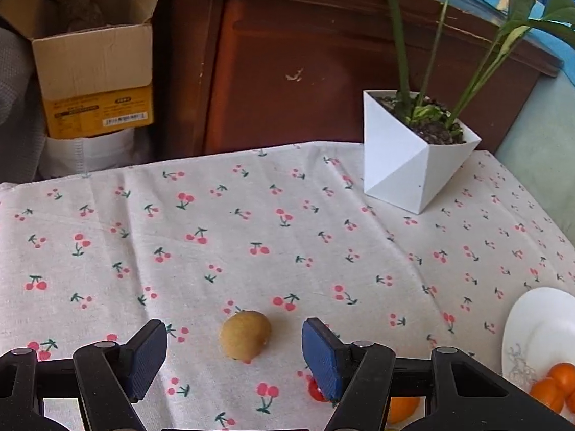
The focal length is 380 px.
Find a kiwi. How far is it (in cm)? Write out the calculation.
Location: (245, 333)
Edge pixels: (238, 359), (251, 310)
Apparent size = √((251 − 238)² + (359 − 310)²) = 51 px
Physical size ≈ 2.8 cm
Distance = focal length × physical size ÷ apparent size = 380 × 2.8 ÷ 51 = 20.9 cm
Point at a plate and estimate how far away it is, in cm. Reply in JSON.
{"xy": [548, 328], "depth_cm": 24.7}
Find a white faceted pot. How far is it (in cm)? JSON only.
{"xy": [407, 172], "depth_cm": 28.7}
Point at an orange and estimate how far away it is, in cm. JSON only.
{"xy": [546, 390], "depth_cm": 18.5}
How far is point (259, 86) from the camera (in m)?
0.288
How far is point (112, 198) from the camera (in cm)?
27.3
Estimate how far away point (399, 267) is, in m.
0.274
